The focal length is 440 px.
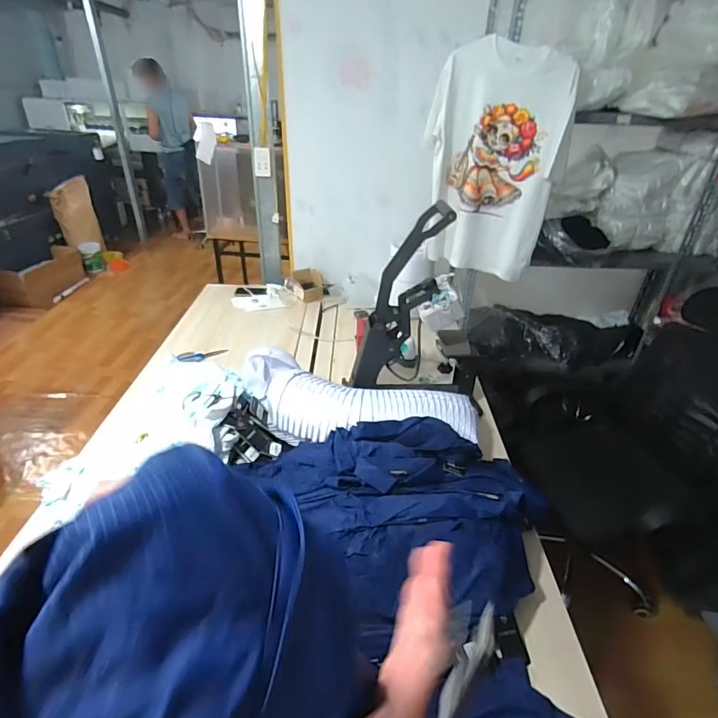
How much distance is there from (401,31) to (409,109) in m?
0.263

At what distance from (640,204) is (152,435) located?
1.850 m

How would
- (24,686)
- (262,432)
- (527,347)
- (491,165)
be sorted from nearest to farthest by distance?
(24,686) < (262,432) < (491,165) < (527,347)

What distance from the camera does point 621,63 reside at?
1400mm

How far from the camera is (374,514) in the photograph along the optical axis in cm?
86.8

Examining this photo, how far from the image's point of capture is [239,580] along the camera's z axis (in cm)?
16.7

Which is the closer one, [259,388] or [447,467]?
[447,467]

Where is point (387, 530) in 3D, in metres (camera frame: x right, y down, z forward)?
(0.056, 0.334, 0.852)

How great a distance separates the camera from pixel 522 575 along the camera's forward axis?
0.882 m

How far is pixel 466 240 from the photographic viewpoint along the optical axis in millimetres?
1653

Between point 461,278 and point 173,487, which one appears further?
point 461,278

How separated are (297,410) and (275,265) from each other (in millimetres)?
1235

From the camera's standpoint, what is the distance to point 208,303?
197.0cm

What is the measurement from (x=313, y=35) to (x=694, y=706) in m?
2.549

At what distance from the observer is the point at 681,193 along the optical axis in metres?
1.659

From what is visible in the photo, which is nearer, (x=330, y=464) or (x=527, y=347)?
(x=330, y=464)

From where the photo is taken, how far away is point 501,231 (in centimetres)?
159.9

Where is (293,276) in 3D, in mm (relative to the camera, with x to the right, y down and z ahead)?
(-313, -393, 2084)

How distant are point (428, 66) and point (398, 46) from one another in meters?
0.133

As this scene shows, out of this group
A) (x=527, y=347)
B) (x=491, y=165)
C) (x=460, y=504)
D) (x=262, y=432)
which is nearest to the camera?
(x=460, y=504)

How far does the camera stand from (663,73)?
1459 millimetres

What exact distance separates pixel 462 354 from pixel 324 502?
2.058 ft

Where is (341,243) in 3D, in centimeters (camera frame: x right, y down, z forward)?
(-8.4, -54.9, 206.7)
